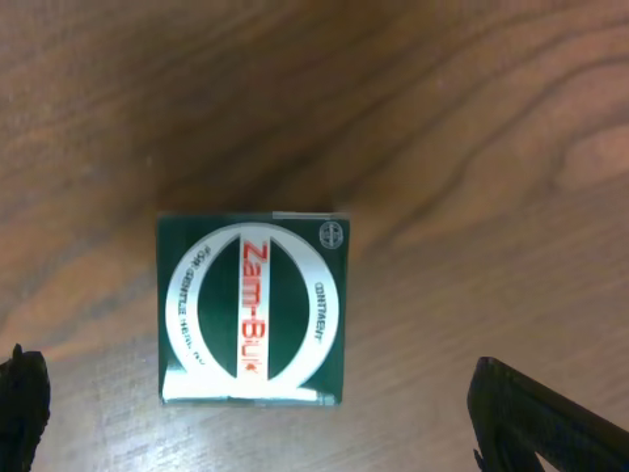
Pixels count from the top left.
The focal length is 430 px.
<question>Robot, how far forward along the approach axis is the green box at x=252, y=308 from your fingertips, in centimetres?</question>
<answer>About 4.3 centimetres along the axis.</answer>
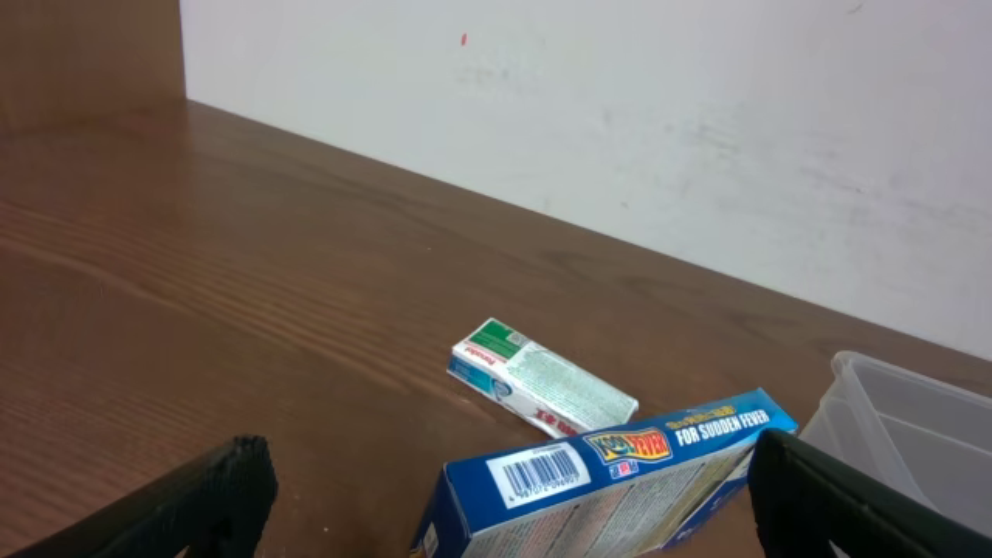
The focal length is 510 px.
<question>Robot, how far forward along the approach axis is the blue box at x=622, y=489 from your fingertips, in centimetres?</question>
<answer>About 6.0 centimetres along the axis.</answer>
